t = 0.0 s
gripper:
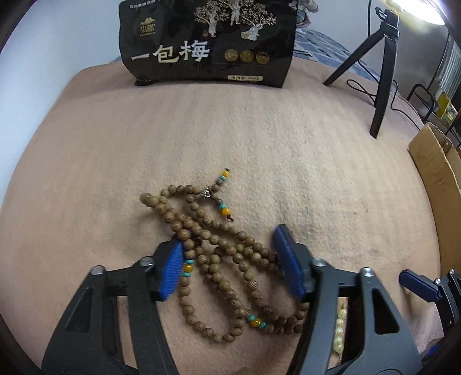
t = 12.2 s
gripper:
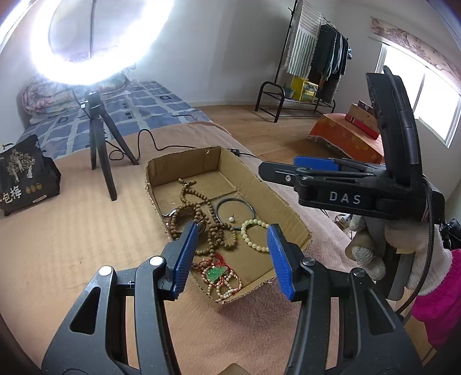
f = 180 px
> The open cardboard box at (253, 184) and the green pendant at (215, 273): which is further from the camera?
The open cardboard box is further away.
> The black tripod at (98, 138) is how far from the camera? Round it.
Somewhere near 25 cm.
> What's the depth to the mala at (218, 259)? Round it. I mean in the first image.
Its depth is about 10 cm.
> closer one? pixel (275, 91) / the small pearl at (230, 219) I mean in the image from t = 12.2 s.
The small pearl at (230, 219) is in front.
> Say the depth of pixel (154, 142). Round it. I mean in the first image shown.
It's roughly 15 cm from the lens.
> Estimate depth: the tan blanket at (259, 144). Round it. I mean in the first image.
I'd say 16 cm.
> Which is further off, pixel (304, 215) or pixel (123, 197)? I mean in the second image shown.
Pixel (304, 215) lies farther out.
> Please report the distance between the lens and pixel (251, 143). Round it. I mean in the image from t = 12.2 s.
Approximately 127 cm.
